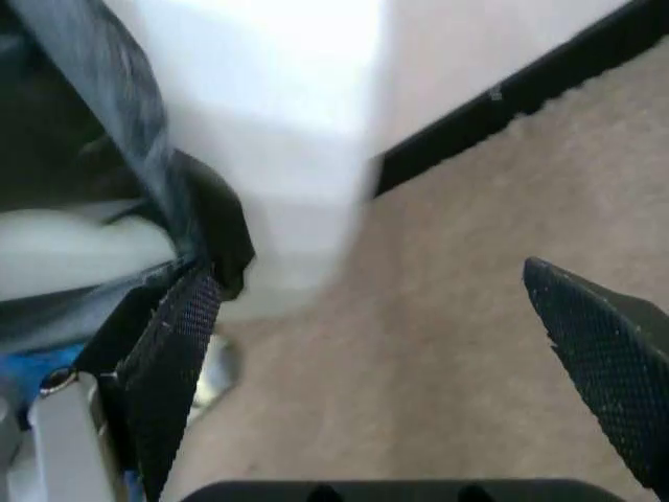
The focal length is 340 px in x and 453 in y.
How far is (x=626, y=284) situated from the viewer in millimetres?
296

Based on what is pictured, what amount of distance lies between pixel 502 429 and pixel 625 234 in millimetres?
178

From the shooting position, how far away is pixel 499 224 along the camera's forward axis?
40.5 cm

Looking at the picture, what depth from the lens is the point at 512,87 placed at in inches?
16.33

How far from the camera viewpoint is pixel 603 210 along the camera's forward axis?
1.093 ft

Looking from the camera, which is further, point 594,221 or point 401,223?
point 401,223

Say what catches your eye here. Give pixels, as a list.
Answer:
- garbage bag [214, 224]
- trash bin [281, 137]

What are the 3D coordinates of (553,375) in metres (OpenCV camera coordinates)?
(0.205, 0.083, 0.307)

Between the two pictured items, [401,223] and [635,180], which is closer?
[635,180]

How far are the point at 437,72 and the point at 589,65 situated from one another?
6.60 inches

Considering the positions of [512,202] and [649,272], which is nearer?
[649,272]

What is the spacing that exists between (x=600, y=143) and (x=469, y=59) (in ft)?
0.514

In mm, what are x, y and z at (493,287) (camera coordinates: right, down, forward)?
(185, 28, 380)

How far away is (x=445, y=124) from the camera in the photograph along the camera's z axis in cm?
45.9

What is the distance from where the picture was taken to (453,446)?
338 mm

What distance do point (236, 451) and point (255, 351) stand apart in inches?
4.89

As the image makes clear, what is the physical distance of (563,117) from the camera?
1.304 ft

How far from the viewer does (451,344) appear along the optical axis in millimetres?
386
